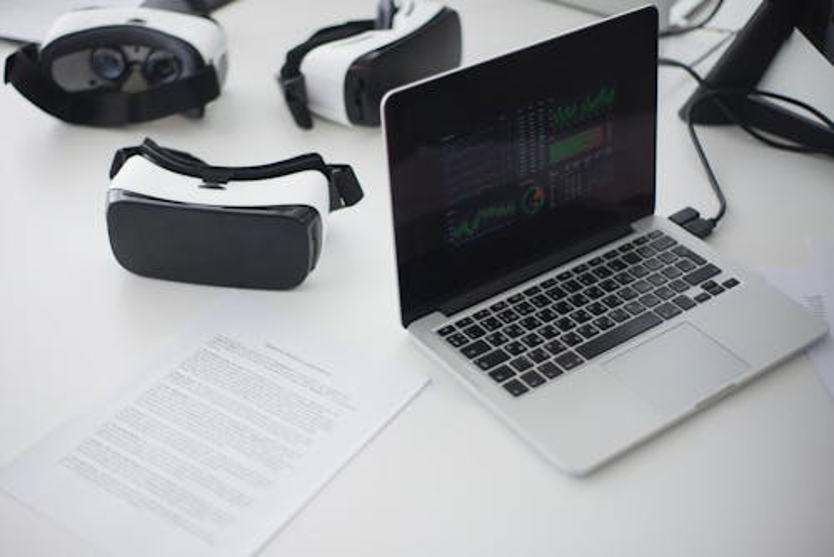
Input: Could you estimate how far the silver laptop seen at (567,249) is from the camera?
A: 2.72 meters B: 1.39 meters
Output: B
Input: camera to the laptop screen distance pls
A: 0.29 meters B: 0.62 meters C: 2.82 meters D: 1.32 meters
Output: D
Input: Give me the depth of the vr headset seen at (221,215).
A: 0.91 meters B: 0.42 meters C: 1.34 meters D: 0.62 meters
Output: C
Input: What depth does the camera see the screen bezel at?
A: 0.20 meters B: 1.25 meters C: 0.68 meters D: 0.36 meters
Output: B
